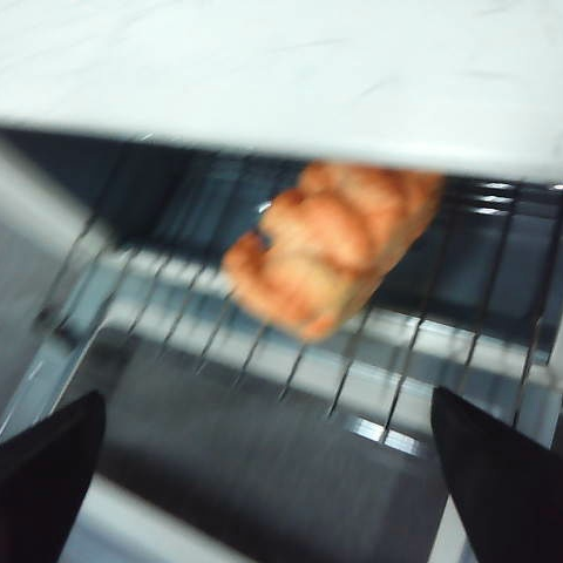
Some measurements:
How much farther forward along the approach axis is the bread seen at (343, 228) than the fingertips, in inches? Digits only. 3.8
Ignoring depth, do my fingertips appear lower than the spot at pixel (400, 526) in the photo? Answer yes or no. no
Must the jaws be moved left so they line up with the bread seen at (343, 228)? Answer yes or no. no
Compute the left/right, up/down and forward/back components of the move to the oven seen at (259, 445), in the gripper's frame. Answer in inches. left: 0.2, down: 4.9 and forward: 5.7
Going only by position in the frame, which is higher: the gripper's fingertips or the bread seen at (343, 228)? the bread seen at (343, 228)
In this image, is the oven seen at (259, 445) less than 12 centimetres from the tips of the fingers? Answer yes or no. no
